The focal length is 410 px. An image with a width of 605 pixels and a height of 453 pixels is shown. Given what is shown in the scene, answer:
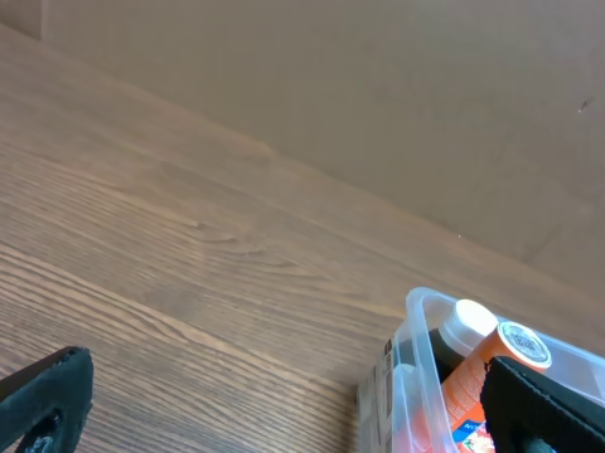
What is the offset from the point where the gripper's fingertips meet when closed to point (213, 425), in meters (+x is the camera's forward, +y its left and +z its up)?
(0.152, 0.050, -0.088)

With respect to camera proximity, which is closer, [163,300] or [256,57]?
[163,300]

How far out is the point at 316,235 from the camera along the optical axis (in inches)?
18.41

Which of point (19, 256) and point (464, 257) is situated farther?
point (464, 257)

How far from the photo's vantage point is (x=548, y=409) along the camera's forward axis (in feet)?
0.243

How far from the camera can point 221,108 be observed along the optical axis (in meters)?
0.592

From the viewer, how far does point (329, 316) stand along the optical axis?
1.214 feet

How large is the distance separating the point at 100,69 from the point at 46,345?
478 millimetres

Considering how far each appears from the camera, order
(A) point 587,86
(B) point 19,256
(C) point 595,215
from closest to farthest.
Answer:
(B) point 19,256 < (A) point 587,86 < (C) point 595,215

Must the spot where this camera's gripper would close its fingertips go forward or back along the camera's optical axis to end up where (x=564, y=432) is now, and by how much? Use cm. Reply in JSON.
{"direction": "back", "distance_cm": 2.4}

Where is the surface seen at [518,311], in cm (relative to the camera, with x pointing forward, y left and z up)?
(52.4, -27.2, -10.7)

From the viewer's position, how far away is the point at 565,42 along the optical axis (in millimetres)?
491

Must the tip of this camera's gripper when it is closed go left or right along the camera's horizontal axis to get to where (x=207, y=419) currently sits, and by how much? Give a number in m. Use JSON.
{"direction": "left", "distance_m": 0.054}

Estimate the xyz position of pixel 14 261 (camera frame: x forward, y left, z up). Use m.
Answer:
(0.277, 0.202, -0.024)

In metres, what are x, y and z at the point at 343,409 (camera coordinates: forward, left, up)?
(0.296, -0.029, -0.133)

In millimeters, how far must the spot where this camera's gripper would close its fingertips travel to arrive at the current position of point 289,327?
248

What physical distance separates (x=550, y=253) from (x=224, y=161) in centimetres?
50.5

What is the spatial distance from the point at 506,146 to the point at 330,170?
24.0 cm

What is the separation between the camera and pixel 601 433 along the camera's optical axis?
0.063 metres

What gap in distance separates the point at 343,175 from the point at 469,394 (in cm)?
43.6

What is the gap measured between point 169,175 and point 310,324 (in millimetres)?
224

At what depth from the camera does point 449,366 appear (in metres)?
0.247

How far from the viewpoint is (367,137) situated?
58.3 centimetres

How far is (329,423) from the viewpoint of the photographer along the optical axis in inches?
11.15

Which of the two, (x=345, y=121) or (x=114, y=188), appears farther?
(x=345, y=121)

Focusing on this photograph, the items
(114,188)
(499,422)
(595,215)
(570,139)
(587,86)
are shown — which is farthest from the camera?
(595,215)

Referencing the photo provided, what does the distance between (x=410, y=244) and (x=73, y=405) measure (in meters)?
0.498
